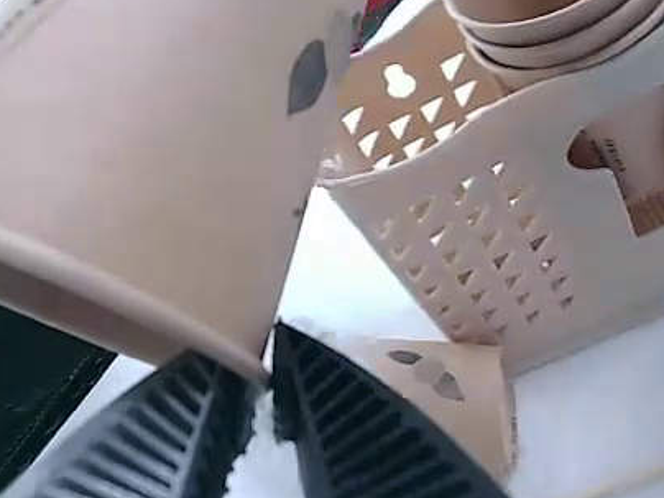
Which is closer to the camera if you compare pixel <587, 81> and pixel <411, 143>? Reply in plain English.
Pixel <587, 81> is in front.
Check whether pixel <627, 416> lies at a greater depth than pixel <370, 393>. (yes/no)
Yes.
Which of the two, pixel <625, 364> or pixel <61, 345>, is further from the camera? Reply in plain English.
I think pixel <61, 345>.
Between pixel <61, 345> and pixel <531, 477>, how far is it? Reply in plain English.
Around 42.6 centimeters.
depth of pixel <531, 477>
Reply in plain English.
I'd estimate 32.9 centimeters.
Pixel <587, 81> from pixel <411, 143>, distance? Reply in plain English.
It comes to 10.2 centimeters.
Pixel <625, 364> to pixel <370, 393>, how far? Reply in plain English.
My estimate is 24.0 centimeters.
